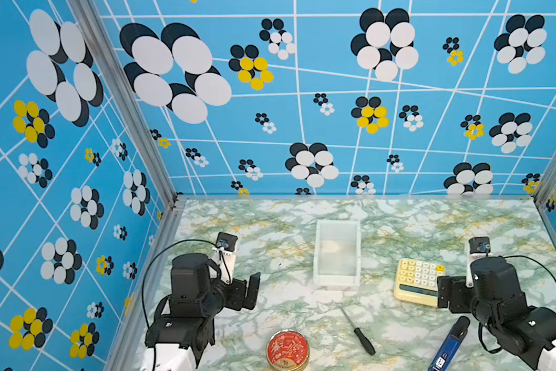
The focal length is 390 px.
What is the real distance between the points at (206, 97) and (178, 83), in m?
0.072
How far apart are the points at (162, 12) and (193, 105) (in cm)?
22.6
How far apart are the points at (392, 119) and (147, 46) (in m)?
0.632
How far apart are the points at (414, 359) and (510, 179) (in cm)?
66.8
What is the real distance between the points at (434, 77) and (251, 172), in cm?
59.3
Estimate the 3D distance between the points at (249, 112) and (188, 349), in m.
0.699
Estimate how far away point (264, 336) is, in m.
0.936
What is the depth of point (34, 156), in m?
0.713
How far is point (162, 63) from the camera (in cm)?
93.8
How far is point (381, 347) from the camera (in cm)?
91.7
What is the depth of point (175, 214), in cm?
121.2
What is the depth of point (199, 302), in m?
0.611
